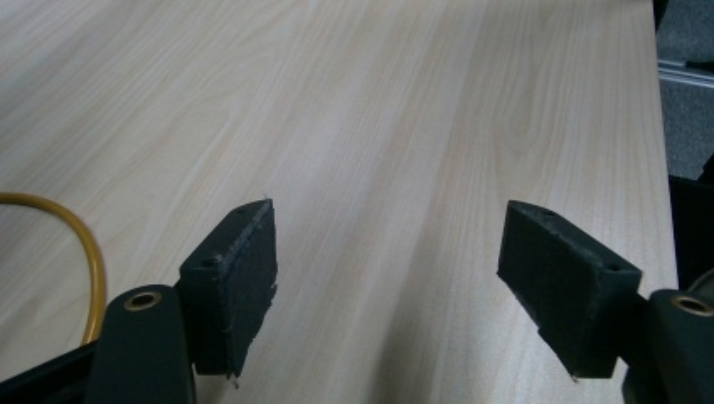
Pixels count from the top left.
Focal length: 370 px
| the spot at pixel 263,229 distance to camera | 9 cm |
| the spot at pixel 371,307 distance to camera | 15 cm |
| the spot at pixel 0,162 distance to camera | 21 cm |
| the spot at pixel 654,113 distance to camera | 20 cm |
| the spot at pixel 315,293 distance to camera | 16 cm |
